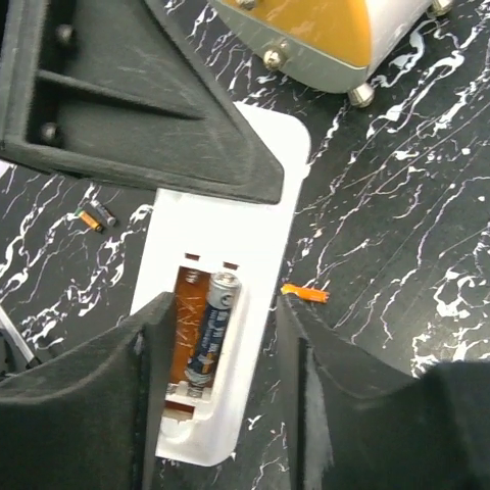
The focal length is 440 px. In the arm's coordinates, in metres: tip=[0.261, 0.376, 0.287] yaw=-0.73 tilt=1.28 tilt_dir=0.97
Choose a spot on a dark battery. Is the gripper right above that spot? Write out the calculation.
Dark battery: at (223, 290)
Spot straight below the gripper: (223, 301)
Error right in the picture ~ 0.002 m
Error up in the picture ~ 0.003 m
Picture right, in the arm's axes = (cos(yaw), sin(yaw)) = (cos(-0.73), sin(-0.73)) = (0.745, -0.667)
Picture up, in the arm's axes = (-sin(yaw), cos(yaw)) = (0.667, 0.745)
Move = error right * picture right + error up * picture up = 0.002 * (0.745, -0.667) + 0.003 * (0.667, 0.745) = (0.003, 0.001) m
Target = tip + move = (0.261, 0.376) + (0.003, 0.001) = (0.264, 0.377) m
Length of the move = sqrt(0.003**2 + 0.001**2) = 0.003 m
Lined up (within 0.02 m)? 0.003 < 0.02, so yes
